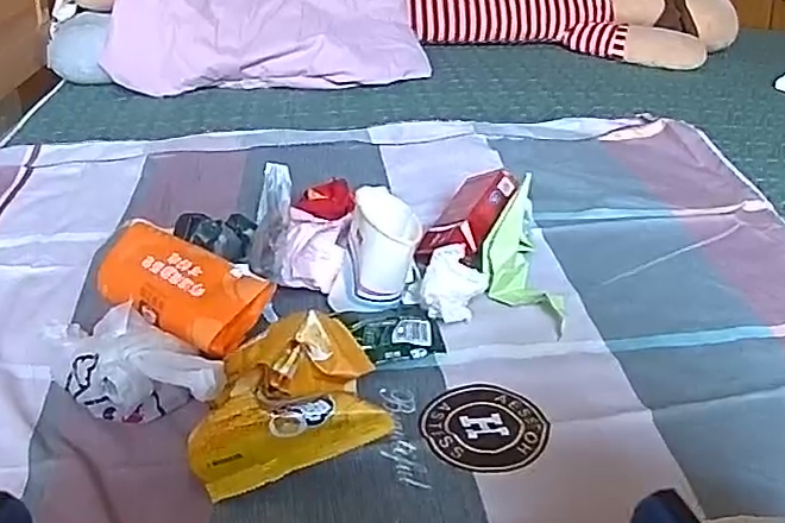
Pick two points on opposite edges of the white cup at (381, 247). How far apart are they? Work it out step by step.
True size: about 8.5 cm
Edge pixels: (372, 305), (391, 191)
Size in pixels = sqrt((391 - 372)^2 + (305 - 191)^2) = 116 px
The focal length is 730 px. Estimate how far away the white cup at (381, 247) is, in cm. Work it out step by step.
Depth = focal length * true size / size in pixels = 730 * 8.5 / 116 = 53.5 cm
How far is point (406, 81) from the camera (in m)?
1.065
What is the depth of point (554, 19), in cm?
121.2
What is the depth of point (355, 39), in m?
1.050
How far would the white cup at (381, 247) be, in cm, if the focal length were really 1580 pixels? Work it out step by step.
Depth = focal length * true size / size in pixels = 1580 * 8.5 / 116 = 115.8 cm
